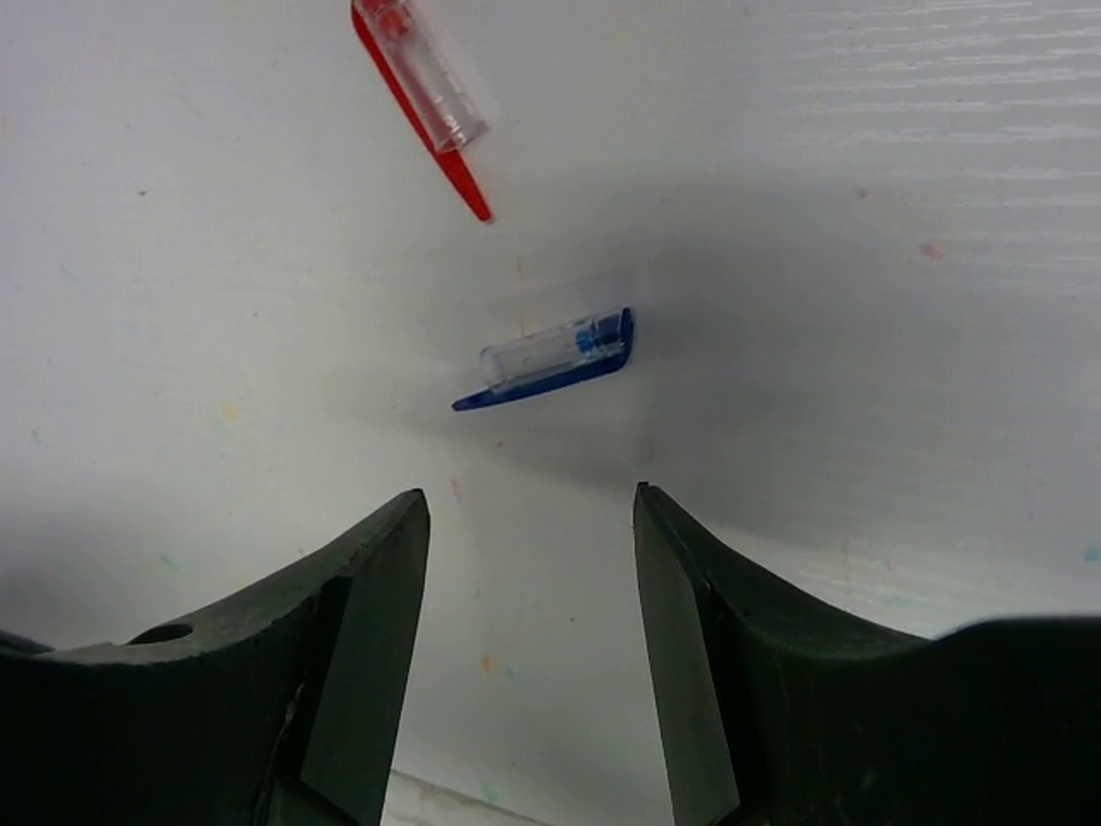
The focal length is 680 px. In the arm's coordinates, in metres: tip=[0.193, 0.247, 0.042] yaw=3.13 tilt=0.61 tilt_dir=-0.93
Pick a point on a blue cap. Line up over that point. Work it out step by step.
Blue cap: at (554, 357)
Where the gripper would land: (563, 469)
Error right in the picture ~ -0.001 m
Error up in the picture ~ 0.029 m
Picture right, in the arm's axes = (cos(yaw), sin(yaw)) = (cos(3.13), sin(3.13)) = (-1.000, 0.012)
Picture up, in the arm's axes = (-sin(yaw), cos(yaw)) = (-0.012, -1.000)
Move = error right * picture right + error up * picture up = -0.001 * (-1.000, 0.012) + 0.029 * (-0.012, -1.000) = (0.001, -0.029) m
New position = tip + move = (0.193, 0.247) + (0.001, -0.029) = (0.194, 0.218) m
Distance to move = sqrt(0.001**2 + (-0.029)**2) = 0.029 m
Lined up before moving (within 0.02 m)? 0.029 >= 0.02, so no
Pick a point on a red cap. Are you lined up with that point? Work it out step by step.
Red cap: at (422, 78)
Where the gripper would land: (563, 469)
Error right in the picture ~ -0.028 m
Error up in the picture ~ 0.087 m
Picture right, in the arm's axes = (cos(yaw), sin(yaw)) = (cos(3.13), sin(3.13)) = (-1.000, 0.012)
Picture up, in the arm's axes = (-sin(yaw), cos(yaw)) = (-0.012, -1.000)
Move = error right * picture right + error up * picture up = -0.028 * (-1.000, 0.012) + 0.087 * (-0.012, -1.000) = (0.027, -0.087) m
New position = tip + move = (0.193, 0.247) + (0.027, -0.087) = (0.220, 0.160) m
Distance to move = sqrt(0.027**2 + (-0.087)**2) = 0.091 m
Lined up (within 0.02 m)? 0.091 >= 0.02, so no
